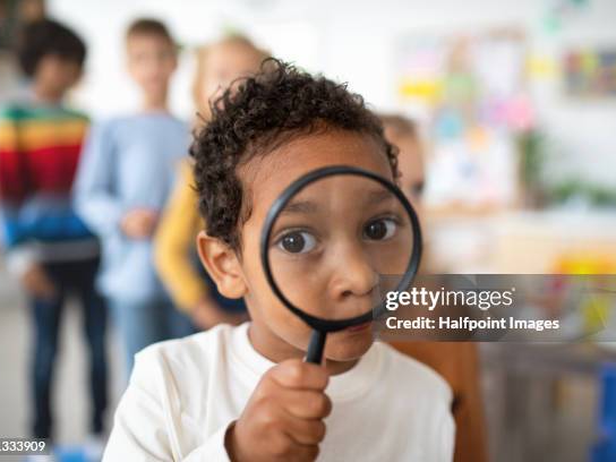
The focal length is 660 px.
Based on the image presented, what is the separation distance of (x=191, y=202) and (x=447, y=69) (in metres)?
4.07

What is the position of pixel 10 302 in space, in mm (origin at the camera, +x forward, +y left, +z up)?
(5012, 2255, -546)

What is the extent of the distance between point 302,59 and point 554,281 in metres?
5.16

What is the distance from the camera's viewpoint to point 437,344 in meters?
0.95

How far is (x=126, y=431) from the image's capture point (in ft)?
2.04

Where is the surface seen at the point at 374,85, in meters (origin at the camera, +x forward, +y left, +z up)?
(5.49, -0.55, 1.21)

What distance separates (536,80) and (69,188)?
3.74 m

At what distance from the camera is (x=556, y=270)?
348cm

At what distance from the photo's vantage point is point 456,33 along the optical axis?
16.9 feet

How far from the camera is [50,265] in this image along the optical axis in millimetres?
2478

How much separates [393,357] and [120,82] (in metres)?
5.66

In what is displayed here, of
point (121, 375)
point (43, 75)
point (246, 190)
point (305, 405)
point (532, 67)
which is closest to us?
point (305, 405)

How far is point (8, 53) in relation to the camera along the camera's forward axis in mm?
4726

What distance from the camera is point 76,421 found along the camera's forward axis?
2.84 meters

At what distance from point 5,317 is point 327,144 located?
4.63 metres

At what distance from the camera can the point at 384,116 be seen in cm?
124

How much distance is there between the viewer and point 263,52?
152 centimetres

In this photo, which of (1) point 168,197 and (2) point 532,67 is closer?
(1) point 168,197

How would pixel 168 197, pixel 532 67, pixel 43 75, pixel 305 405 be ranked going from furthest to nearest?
pixel 532 67 → pixel 43 75 → pixel 168 197 → pixel 305 405

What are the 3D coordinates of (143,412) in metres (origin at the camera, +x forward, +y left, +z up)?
(0.63, 0.16, -0.17)

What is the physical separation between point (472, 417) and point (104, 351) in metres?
1.95

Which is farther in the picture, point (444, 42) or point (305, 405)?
point (444, 42)

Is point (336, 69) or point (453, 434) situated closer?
point (453, 434)
